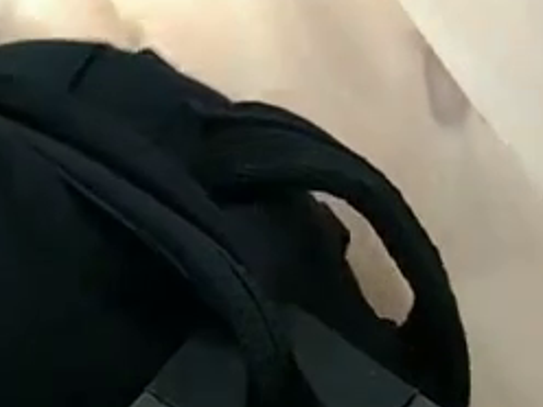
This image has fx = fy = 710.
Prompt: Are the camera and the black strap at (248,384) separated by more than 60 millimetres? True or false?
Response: True.

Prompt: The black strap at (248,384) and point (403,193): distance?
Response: Approx. 148 millimetres.

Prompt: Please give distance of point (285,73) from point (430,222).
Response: Approx. 72 millimetres.

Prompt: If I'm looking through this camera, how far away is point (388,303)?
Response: Approx. 198 millimetres.

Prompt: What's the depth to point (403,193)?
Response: Approx. 218 millimetres.

